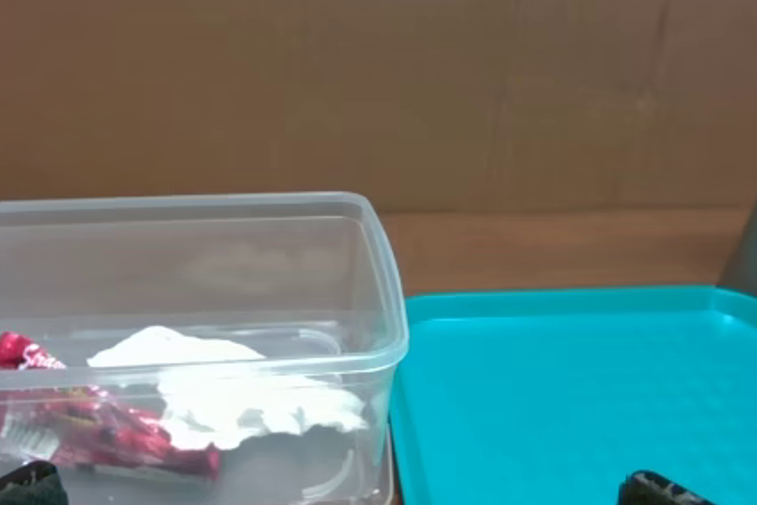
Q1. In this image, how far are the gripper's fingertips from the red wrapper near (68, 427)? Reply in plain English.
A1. It measures 19.6cm.

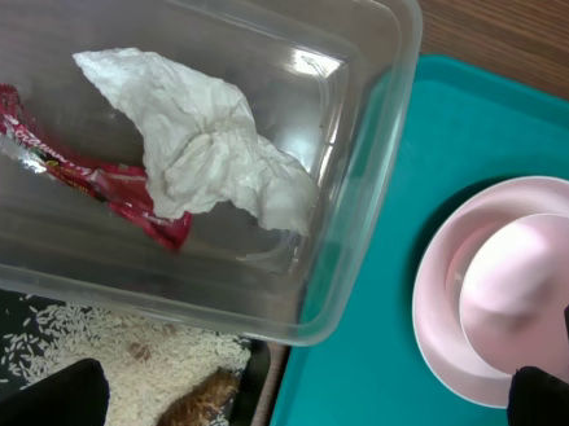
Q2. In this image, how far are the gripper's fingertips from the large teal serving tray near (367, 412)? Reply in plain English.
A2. It measures 27.9cm.

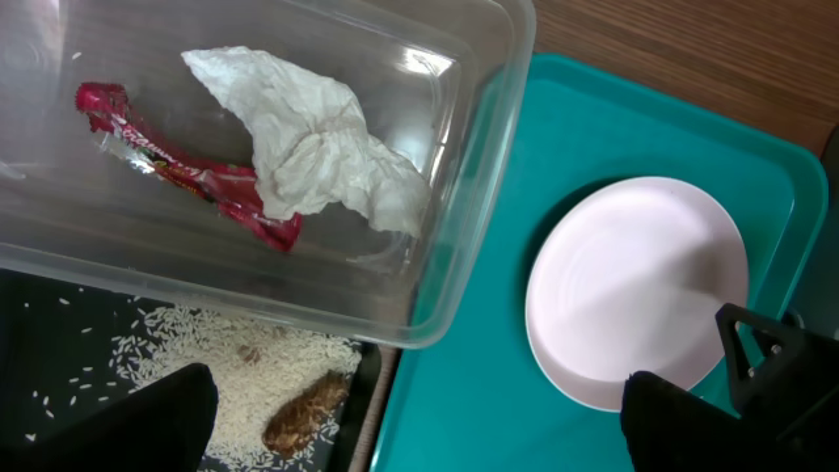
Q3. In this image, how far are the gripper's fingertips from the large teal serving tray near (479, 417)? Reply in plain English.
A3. It measures 27.9cm.

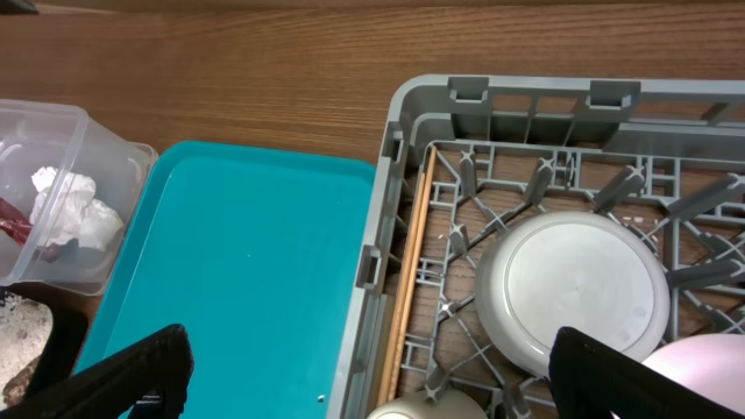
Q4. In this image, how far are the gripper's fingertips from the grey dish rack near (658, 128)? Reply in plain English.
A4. It measures 28.8cm.

